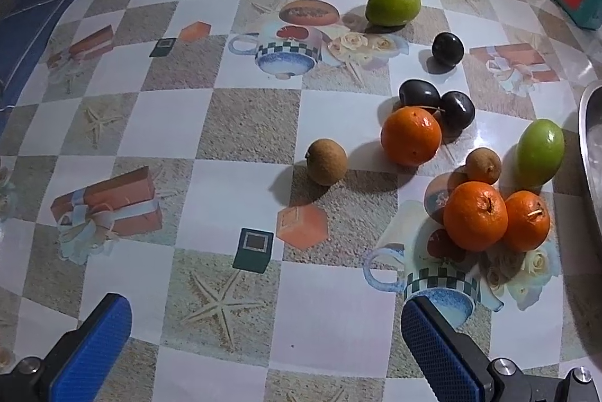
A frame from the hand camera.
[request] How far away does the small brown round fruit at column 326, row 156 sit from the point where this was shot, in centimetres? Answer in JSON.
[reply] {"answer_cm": 17.8}
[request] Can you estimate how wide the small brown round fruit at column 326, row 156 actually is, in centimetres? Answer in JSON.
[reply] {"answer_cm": 2.3}
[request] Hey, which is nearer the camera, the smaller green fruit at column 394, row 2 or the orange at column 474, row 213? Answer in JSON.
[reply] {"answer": "orange"}
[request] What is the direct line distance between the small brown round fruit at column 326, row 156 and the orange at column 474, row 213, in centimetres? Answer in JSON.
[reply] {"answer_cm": 8.9}
